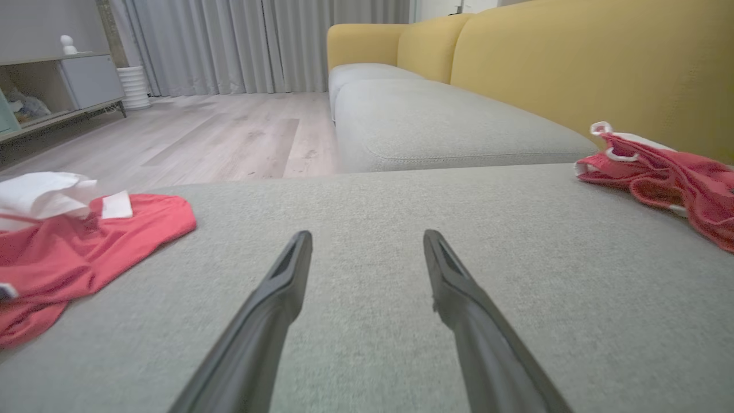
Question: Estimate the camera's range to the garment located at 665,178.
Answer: 10.1 inches.

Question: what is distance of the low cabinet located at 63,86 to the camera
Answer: 67.3 inches.

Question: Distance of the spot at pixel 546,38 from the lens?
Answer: 32.1 inches.

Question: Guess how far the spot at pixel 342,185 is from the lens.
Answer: 13.3 inches.

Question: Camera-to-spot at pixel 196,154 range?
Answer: 59.3 inches.

